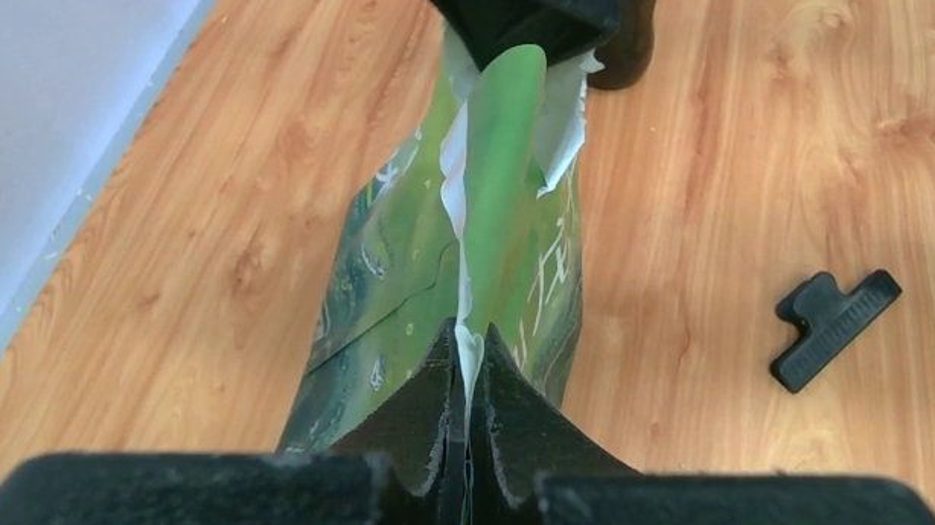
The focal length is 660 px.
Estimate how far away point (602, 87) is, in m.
0.513
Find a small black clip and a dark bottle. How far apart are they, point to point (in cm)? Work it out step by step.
Small black clip: at (827, 312), depth ~ 39.6 cm
Dark bottle: at (631, 60), depth ~ 49.1 cm
Difference across the image ~ 20.5 cm
Depth difference = 49.1 - 39.6 = 9.5 cm
Distance = sqrt(difference across the image**2 + depth difference**2) = sqrt(20.5**2 + 9.5**2) = 22.6 cm
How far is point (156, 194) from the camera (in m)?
0.513
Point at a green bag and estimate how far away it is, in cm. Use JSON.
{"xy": [504, 143], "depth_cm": 13.0}
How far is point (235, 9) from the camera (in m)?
0.609
